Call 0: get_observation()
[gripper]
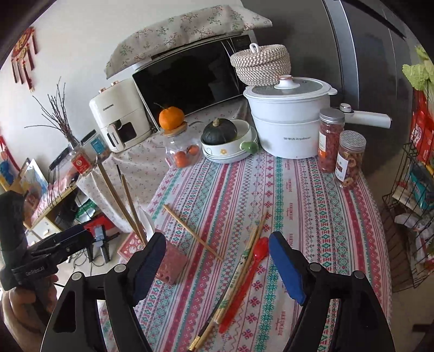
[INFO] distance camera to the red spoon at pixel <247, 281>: 246 millimetres
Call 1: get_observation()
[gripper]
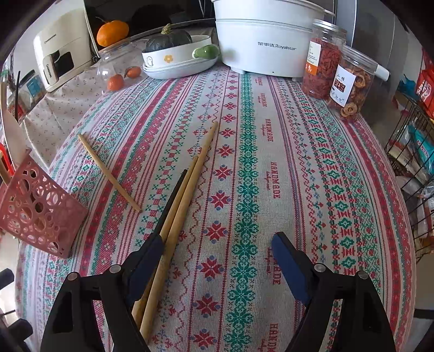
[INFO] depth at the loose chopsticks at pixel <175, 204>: 138 millimetres
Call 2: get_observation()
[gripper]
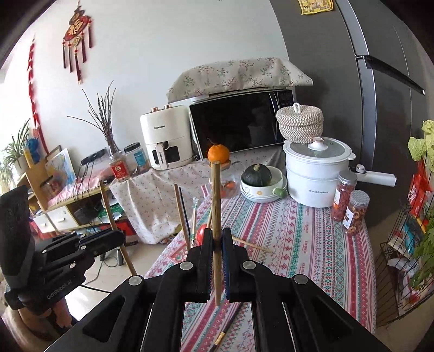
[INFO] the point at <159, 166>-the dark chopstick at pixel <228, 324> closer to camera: The dark chopstick at pixel <228, 324>
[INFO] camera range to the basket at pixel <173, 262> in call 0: 277 millimetres
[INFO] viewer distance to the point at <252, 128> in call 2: 668 millimetres
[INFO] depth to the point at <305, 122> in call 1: 187 millimetres
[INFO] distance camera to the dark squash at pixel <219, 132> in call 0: 436 millimetres
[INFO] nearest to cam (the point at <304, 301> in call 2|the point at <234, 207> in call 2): The point at <304, 301> in call 2
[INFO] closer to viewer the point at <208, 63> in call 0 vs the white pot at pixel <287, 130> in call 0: The white pot at pixel <287, 130> in call 0
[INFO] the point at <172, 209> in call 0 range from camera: 427 millimetres
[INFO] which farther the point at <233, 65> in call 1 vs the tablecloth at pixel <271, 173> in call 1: The point at <233, 65> in call 1
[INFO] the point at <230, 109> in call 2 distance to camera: 614 millimetres
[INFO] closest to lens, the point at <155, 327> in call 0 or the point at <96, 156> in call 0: The point at <155, 327> in call 0
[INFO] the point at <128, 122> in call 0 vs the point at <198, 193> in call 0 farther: The point at <128, 122> in call 0
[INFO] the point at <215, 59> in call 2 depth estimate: 745 millimetres
